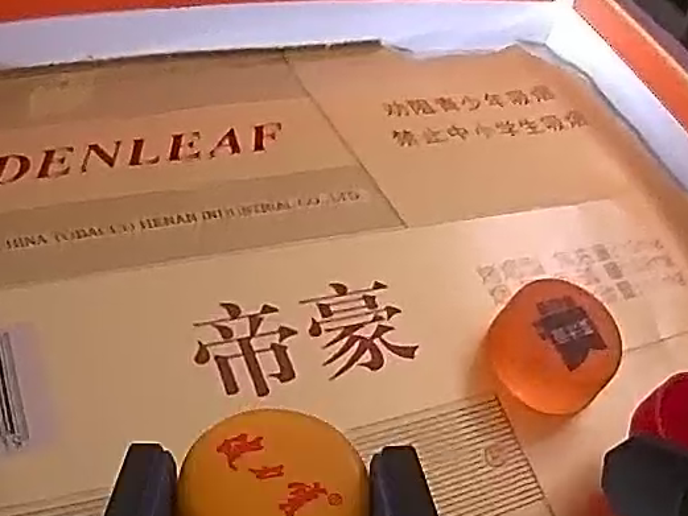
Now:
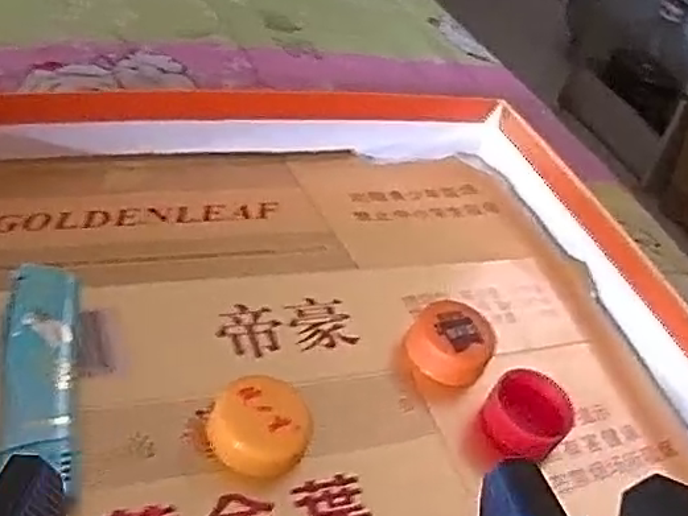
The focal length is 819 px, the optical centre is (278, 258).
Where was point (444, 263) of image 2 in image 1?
[526, 209]
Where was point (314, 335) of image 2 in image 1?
[349, 348]
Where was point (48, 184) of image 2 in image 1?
out of view
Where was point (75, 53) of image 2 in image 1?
out of view
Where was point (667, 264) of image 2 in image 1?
out of view
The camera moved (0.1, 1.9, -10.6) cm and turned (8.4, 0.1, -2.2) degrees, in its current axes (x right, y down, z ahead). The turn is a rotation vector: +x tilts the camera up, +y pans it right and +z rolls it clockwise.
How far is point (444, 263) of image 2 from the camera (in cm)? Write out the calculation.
In image 1: (526, 209)
Lens distortion: too large to triangulate
Depth by eye ≈ 32.2 cm
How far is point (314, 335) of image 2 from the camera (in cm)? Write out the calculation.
In image 1: (349, 348)
Lens distortion: small
With the camera's turn undone = (349, 348) rotated by (-8.4, -0.1, 2.2) degrees = (344, 475)
Parallax in y = 475 - 335 = 140 px
Pixels from centre = 475 - 258 = 217 px
Depth = (focal length * move down - pixels from centre * move ahead) / parallax = (819 * 1.9 - 217 * (-10.6)) / 140 = (1556.1 - (-2300.2)) / 140 = 3856.3 / 140 = 27.5 cm
